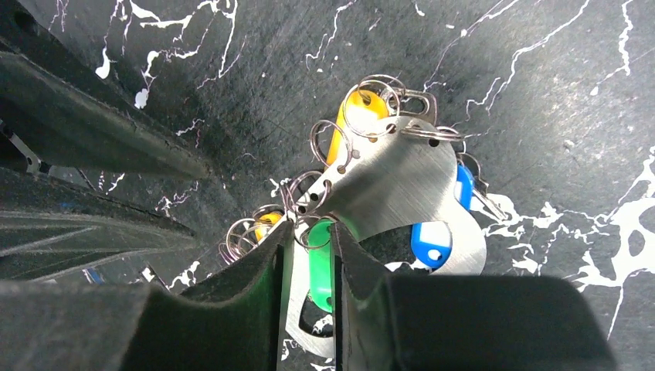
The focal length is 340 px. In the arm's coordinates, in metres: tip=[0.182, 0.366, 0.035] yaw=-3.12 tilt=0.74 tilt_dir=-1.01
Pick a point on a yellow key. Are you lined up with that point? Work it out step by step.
Yellow key: at (269, 216)
Spot straight below the gripper: (319, 222)
Offset right in the image: about -0.034 m
Offset up in the image: about -0.006 m
Image right, in the arm's axes = (cos(yaw), sin(yaw)) = (cos(-3.12), sin(-3.12)) = (-1.000, -0.022)
Image up, in the arm's axes = (-sin(yaw), cos(yaw)) = (0.022, -1.000)
Move = offset right * image right + offset up * image up = -0.034 * (-1.000, -0.022) + (-0.006) * (0.022, -1.000) = (0.034, 0.007) m
Target = tip + move = (0.182, 0.366) + (0.034, 0.007) = (0.216, 0.373) m
Length of the move = sqrt(0.034^2 + 0.007^2) = 0.035 m
Lined up (within 0.02 m)? 0.035 >= 0.02, so no
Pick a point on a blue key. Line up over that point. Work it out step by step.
Blue key: at (430, 233)
Spot straight below the gripper: (319, 222)
Offset right in the image: about 0.050 m
Offset up in the image: about 0.000 m
Image right, in the arm's axes = (cos(yaw), sin(yaw)) = (cos(-3.12), sin(-3.12)) = (-1.000, -0.022)
Image up, in the arm's axes = (-sin(yaw), cos(yaw)) = (0.022, -1.000)
Move = offset right * image right + offset up * image up = 0.050 * (-1.000, -0.022) + 0.000 * (0.022, -1.000) = (-0.050, -0.001) m
Target = tip + move = (0.182, 0.366) + (-0.050, -0.001) = (0.132, 0.365) m
Length of the move = sqrt((-0.050)^2 + (-0.001)^2) = 0.050 m
Already lined up (within 0.02 m)? 0.050 >= 0.02, so no
